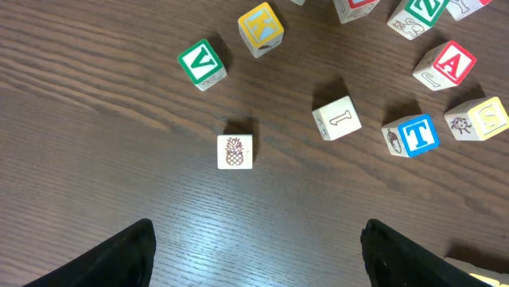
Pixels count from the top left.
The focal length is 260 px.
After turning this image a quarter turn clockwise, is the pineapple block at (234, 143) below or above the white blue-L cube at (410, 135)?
above

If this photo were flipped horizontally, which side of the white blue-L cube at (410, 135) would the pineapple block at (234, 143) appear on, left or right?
right

